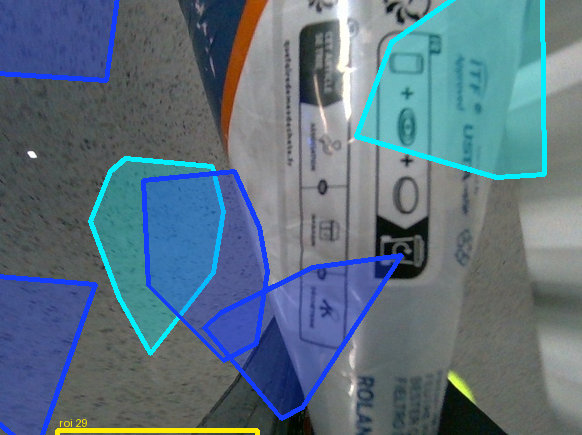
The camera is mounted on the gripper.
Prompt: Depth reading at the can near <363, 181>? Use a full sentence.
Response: The can near <363, 181> appears at a camera distance of 5.3 centimetres.

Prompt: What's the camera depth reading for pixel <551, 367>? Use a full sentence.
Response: The depth at pixel <551, 367> is 40.4 centimetres.

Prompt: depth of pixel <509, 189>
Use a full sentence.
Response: The camera is separated from pixel <509, 189> by 41.0 centimetres.

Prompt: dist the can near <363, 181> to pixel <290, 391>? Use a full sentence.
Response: distance from the can near <363, 181> to pixel <290, 391> is roughly 3.9 centimetres

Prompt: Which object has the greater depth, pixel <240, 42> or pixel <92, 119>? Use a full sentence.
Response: Between pixel <240, 42> and pixel <92, 119>, the one lying at greater depth is pixel <92, 119>.

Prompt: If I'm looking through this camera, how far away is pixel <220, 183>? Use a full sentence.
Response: The depth at pixel <220, 183> is 26.4 centimetres.

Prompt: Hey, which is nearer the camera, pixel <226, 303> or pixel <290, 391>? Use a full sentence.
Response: Checking pixel <226, 303> against pixel <290, 391>, the one with less depth is pixel <290, 391>.

